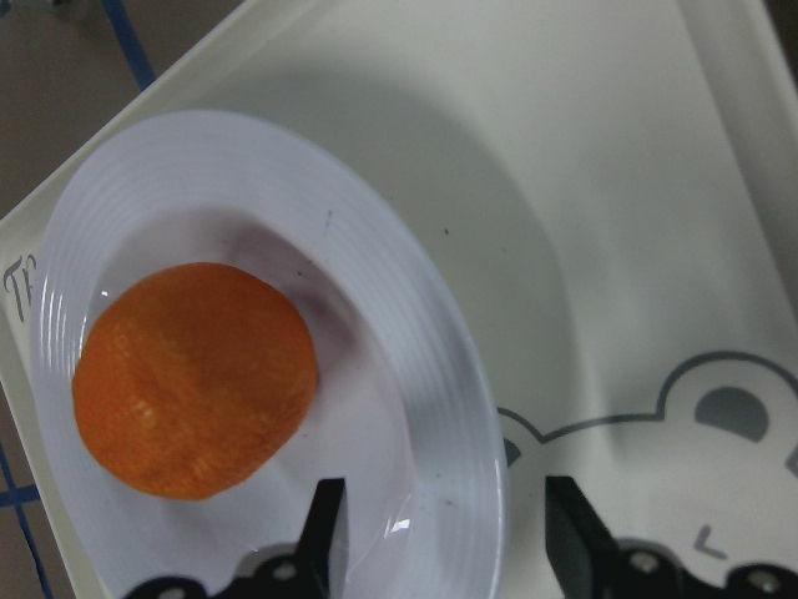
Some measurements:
1. To grasp the orange at pixel 195,379, what opening width is needed?
7.5 cm
2. If I'm looking through this camera, how far away is the orange at pixel 195,379?
16.8 cm
